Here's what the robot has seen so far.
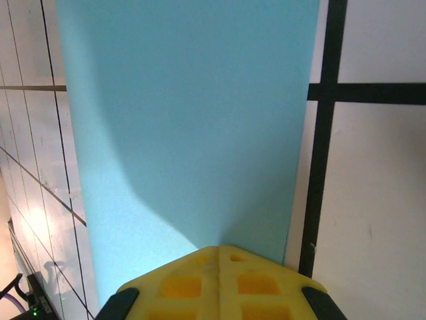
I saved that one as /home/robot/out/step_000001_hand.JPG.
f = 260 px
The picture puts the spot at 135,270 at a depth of 148 mm.
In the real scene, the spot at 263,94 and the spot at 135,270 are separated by 125 mm, point to point.
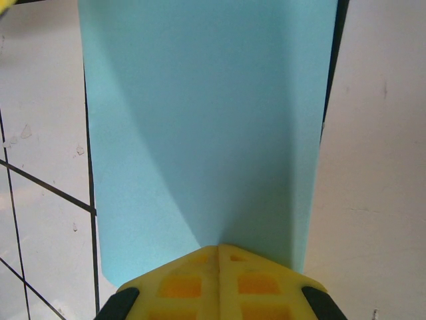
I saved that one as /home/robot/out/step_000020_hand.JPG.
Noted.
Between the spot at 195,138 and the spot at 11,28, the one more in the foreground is the spot at 195,138.
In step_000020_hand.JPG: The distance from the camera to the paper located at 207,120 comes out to 86 mm.
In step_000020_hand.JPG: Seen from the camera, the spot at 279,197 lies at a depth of 78 mm.
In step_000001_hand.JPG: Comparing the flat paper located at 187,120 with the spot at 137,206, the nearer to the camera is the flat paper located at 187,120.
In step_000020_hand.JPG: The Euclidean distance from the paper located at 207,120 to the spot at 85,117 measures 68 mm.
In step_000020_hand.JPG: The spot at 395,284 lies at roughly 66 mm from the camera.
